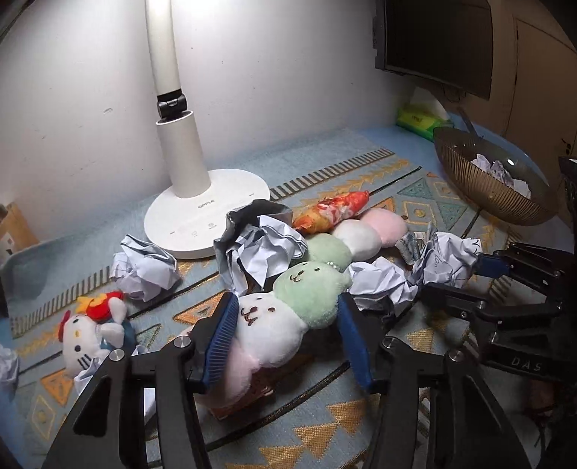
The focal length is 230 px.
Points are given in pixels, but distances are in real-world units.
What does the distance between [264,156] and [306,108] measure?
0.117 meters

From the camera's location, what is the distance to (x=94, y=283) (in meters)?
0.188

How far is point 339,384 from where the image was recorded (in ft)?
0.422

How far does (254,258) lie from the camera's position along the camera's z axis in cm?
15.7

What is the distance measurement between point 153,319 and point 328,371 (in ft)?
0.483

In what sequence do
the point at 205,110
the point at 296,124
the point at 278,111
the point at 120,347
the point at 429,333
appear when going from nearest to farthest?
the point at 120,347
the point at 429,333
the point at 205,110
the point at 278,111
the point at 296,124

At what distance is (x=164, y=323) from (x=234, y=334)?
9.7cm

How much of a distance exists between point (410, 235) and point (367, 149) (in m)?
0.254

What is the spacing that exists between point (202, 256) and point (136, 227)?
4.95 inches

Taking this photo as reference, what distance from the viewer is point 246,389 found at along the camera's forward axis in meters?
0.095

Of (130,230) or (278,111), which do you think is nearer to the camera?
(130,230)

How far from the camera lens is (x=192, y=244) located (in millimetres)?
207

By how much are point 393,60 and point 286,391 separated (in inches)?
17.51

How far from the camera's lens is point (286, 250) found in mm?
157

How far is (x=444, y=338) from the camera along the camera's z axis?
14.2cm

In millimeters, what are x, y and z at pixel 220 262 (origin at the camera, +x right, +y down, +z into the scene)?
(-54, 22, 176)

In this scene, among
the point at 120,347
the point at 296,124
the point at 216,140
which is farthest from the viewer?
the point at 296,124

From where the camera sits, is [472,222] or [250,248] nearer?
[250,248]

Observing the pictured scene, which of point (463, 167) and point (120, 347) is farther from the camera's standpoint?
point (463, 167)

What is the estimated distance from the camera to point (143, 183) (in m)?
0.278

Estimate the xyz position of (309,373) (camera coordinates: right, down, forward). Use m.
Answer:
(0.015, 0.094, 0.136)

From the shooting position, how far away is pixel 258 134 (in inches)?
13.60

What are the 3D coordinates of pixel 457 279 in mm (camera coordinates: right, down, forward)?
(120, 31, 130)
